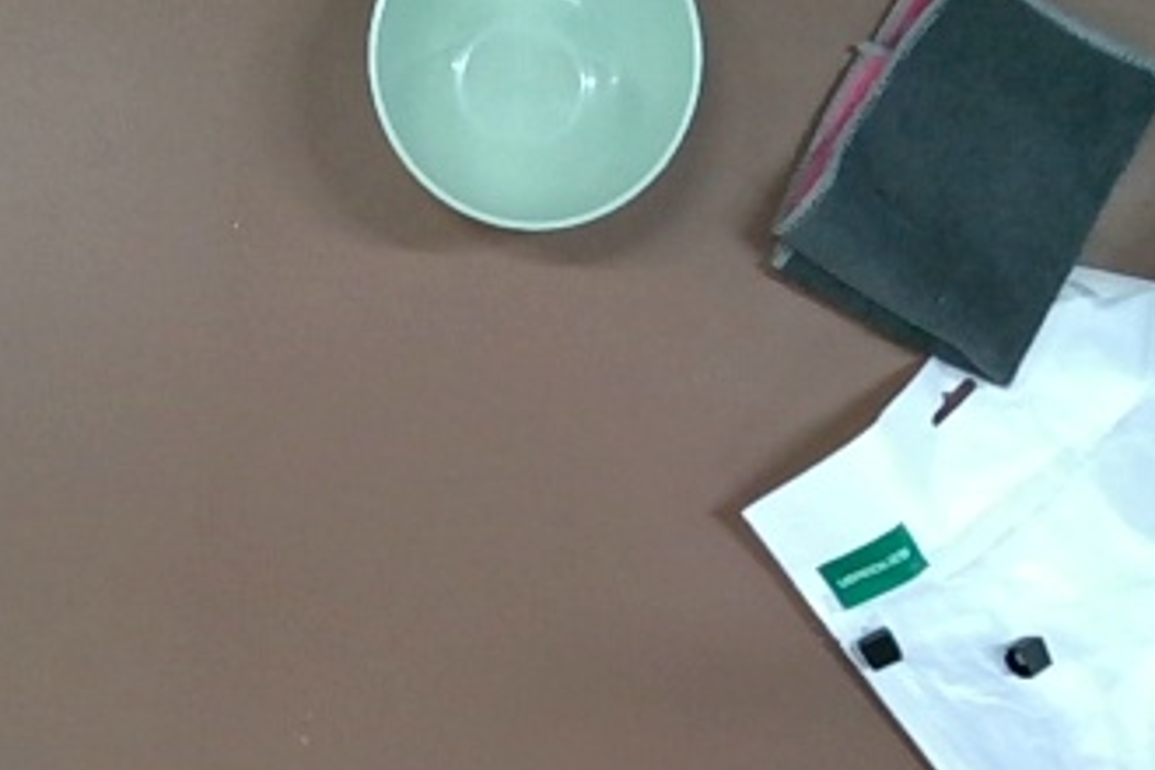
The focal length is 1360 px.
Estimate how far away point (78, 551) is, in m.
0.558
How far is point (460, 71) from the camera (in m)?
0.522
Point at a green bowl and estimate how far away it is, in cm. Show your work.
Pixel: (533, 43)
Endpoints: (369, 56), (701, 56)
Size in the image = 701 - 369 = 332 px
Actual size ≈ 12.0 cm
Distance = focal length × actual size / size in the image = 1360 × 12.0 / 332 = 49.2 cm
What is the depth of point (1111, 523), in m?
0.577
